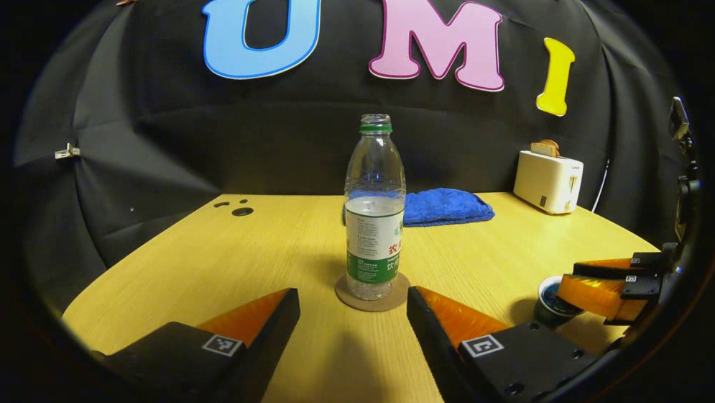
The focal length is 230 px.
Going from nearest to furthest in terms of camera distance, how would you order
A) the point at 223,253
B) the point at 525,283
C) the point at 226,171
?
the point at 525,283
the point at 223,253
the point at 226,171

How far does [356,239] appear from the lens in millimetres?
231

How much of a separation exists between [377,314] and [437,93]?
0.503 meters

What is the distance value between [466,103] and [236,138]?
1.870 ft

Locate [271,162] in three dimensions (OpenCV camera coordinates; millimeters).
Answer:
(-213, -106, 545)

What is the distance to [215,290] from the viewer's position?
255mm

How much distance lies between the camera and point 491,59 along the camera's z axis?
15.66 inches

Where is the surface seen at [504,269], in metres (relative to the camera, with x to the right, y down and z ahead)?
(0.228, 0.125, 0.297)

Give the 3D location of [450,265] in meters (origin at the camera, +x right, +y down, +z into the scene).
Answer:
(0.141, 0.113, 0.324)

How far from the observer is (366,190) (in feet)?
0.689

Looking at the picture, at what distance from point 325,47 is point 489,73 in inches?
15.61

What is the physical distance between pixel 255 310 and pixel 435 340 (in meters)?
0.100

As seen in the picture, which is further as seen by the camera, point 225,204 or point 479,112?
point 225,204

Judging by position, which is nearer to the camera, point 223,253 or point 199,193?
point 223,253

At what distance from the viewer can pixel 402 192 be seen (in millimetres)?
216

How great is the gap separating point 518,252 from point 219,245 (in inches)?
21.28

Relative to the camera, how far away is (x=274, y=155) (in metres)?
0.532

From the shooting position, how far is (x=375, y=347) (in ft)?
0.628

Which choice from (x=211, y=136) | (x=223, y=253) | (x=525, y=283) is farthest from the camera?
(x=211, y=136)

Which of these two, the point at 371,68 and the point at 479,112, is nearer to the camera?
the point at 371,68

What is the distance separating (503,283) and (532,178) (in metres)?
0.443

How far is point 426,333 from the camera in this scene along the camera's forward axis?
4.10 inches

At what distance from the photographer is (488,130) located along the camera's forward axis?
520 mm
